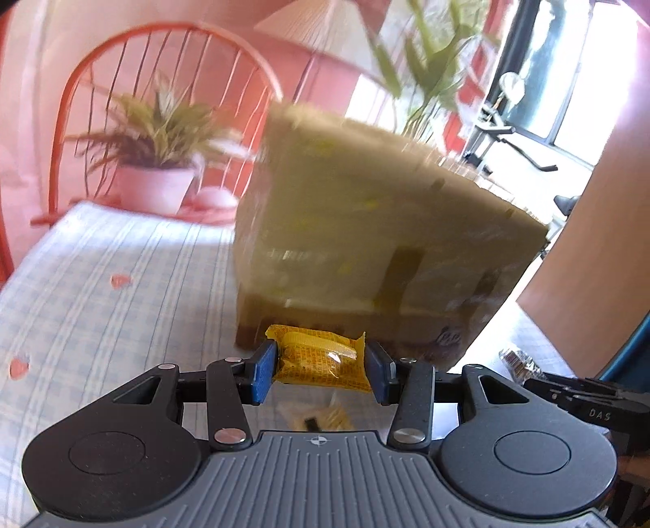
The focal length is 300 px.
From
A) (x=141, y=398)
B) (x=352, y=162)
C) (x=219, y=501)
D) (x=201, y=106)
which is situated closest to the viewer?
(x=219, y=501)

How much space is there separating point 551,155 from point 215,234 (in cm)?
151.5

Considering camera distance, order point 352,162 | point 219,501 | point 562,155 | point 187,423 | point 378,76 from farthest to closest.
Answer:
1. point 562,155
2. point 378,76
3. point 187,423
4. point 352,162
5. point 219,501

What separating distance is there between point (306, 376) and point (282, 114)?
16.1 centimetres

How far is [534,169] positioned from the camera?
1.15 metres

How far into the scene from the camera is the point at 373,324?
280 millimetres

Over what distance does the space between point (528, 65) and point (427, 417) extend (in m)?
2.26

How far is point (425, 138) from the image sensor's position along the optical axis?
62.8cm

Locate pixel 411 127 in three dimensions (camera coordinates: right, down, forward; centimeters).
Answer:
(20.6, -32.7, 59.5)

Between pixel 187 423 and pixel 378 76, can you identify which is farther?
pixel 378 76

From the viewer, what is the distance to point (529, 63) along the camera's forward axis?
1.24m

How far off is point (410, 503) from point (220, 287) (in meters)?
0.34

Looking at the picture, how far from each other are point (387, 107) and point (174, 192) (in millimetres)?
449

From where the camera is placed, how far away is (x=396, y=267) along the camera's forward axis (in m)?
0.24

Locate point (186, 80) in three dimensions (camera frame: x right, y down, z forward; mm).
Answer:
(-204, -301, 366)

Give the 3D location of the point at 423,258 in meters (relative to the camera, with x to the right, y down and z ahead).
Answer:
(0.087, -0.014, 0.242)

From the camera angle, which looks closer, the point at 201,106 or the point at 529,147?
the point at 201,106

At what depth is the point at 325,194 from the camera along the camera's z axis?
7.73 inches

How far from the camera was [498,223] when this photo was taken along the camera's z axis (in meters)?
0.23

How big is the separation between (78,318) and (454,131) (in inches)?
32.73

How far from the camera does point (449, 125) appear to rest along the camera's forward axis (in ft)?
2.09

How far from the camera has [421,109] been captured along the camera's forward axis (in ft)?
1.89

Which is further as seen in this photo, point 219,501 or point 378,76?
point 378,76
